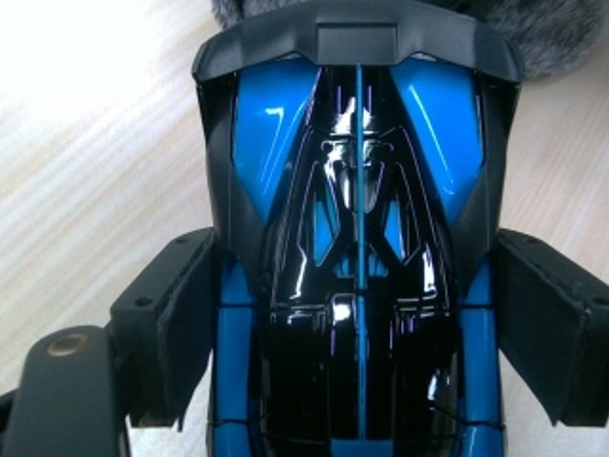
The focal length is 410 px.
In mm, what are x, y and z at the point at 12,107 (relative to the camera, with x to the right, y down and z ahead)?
(-120, -50, 171)

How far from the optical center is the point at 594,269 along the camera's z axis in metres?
0.15

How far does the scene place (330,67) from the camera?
0.08 metres

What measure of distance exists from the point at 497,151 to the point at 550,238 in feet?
0.29

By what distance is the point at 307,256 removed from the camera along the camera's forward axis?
0.08 m

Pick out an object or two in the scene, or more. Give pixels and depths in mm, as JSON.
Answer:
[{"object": "toy car", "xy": [356, 237], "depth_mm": 77}]

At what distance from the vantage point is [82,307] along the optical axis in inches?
5.47

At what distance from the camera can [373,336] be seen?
7.5 centimetres

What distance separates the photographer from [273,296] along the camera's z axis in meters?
0.08

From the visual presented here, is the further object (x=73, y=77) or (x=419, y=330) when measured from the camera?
(x=73, y=77)

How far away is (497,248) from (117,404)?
0.07m

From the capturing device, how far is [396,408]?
0.07 metres

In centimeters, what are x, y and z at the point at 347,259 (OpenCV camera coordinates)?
(0.8, 0.6, 7.6)

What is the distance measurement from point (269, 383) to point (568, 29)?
7.50 inches

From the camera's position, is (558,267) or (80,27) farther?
(80,27)

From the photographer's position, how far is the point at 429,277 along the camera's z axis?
0.251 ft

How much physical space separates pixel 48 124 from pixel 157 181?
2.12 inches

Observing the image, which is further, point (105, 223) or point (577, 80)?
point (577, 80)
